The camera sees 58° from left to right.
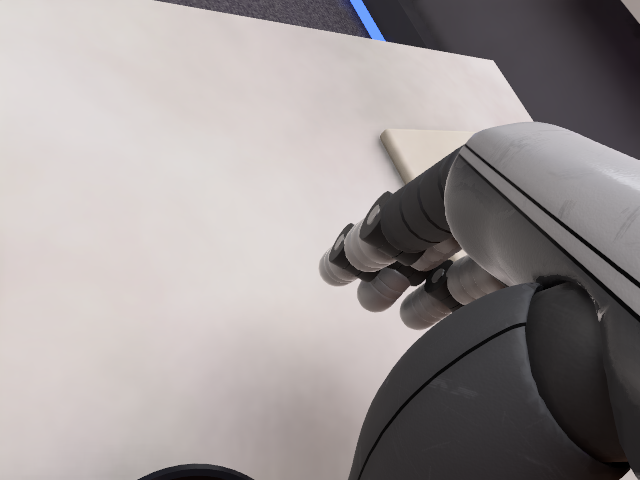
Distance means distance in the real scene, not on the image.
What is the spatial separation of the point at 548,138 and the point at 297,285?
279 mm

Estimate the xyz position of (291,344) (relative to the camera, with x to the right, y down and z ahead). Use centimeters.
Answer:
(-1.8, 6.7, 37.4)

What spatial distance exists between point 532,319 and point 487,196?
44mm

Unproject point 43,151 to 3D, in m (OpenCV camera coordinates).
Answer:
(-0.168, -0.054, 0.352)

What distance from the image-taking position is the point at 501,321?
0.336 ft

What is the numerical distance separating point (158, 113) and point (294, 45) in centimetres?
19.4

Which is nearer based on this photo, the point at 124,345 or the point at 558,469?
the point at 558,469

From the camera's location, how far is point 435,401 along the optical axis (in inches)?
4.11

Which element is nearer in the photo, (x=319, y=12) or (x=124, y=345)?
(x=124, y=345)

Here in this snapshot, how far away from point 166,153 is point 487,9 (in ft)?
6.28

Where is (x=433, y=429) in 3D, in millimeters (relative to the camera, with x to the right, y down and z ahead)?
(20, 34, 104)

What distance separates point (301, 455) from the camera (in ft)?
1.11

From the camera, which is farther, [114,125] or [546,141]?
[114,125]

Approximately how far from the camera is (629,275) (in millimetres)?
91

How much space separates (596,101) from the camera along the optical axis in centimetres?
177.3

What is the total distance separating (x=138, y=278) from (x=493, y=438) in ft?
0.92

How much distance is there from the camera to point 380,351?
412mm

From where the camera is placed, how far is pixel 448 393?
0.10 m

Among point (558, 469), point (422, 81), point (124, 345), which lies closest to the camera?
point (558, 469)

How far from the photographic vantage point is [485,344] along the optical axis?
4.00 inches

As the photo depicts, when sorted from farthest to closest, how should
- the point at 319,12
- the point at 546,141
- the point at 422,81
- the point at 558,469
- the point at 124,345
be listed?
the point at 319,12 → the point at 422,81 → the point at 124,345 → the point at 546,141 → the point at 558,469

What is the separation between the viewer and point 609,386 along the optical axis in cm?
8.8

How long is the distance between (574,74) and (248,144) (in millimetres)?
1670
